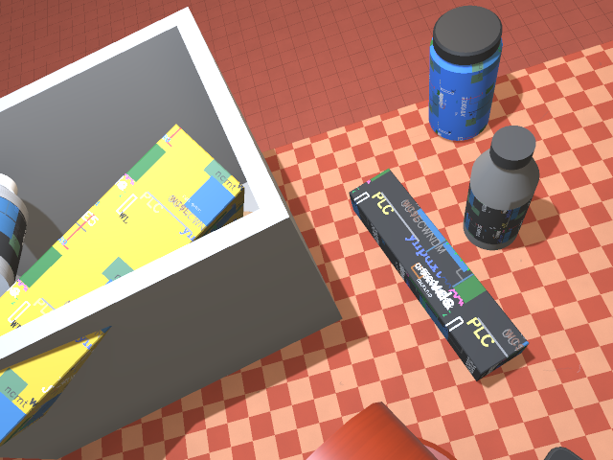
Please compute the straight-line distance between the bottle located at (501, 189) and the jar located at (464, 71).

0.118 metres

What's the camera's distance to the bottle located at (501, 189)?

0.393 metres

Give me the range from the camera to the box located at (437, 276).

0.446 metres

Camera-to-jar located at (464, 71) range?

0.445 metres

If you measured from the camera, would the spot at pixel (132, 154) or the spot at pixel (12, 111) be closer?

the spot at pixel (12, 111)

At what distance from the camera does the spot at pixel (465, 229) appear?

0.492 metres

